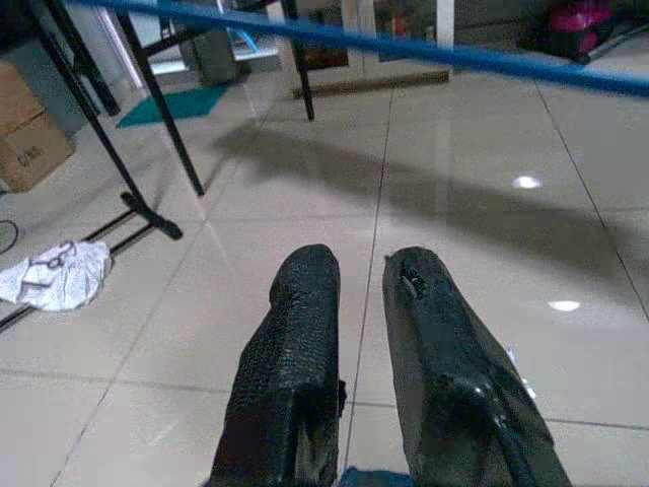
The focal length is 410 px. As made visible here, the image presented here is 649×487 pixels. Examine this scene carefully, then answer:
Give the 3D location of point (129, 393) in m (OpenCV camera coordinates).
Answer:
(-0.410, 0.310, 0.849)

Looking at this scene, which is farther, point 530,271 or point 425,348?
point 530,271

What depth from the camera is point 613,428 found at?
667mm

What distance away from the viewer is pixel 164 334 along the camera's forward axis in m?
0.939

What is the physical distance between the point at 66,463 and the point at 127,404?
13.5 centimetres

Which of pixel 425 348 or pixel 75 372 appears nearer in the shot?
pixel 425 348

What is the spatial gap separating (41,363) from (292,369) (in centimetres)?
111.9

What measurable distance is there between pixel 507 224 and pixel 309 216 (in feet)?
1.687

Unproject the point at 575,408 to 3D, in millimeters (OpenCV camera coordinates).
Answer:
(427, 282, 699)

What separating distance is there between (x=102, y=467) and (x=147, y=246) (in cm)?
59.2

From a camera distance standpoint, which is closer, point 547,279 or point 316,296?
point 316,296

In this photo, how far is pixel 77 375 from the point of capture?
0.898m

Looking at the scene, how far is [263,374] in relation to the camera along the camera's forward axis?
0.060 metres

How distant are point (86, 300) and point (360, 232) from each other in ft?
2.374

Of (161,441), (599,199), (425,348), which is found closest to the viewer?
(425,348)

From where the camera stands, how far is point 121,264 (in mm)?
1133

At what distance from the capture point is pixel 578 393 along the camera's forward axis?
0.715 metres

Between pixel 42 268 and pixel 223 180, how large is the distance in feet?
1.862

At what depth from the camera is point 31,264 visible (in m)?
1.122

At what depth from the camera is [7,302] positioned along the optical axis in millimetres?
1087

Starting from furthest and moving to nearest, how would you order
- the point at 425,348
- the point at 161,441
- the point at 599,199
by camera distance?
1. the point at 599,199
2. the point at 161,441
3. the point at 425,348

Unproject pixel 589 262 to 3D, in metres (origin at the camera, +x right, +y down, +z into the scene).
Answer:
(0.579, 0.040, 0.896)

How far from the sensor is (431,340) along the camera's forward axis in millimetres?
64
